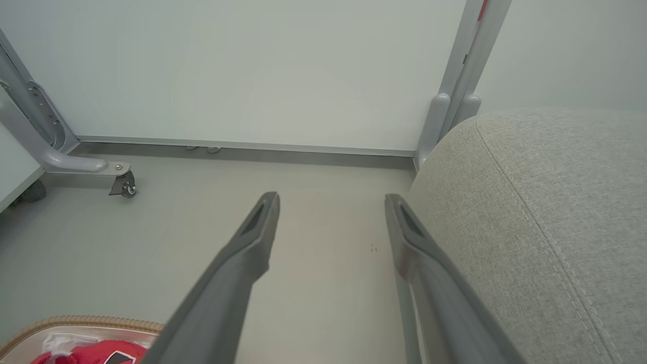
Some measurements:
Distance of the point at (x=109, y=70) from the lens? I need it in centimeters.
61.8 cm.
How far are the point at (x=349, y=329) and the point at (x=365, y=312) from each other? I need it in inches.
1.8 in.
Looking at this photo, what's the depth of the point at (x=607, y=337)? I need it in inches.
5.7 in.
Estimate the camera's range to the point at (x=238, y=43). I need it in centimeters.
56.6 cm.
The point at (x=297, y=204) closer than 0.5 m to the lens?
No.
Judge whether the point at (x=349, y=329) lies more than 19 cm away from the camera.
Yes.
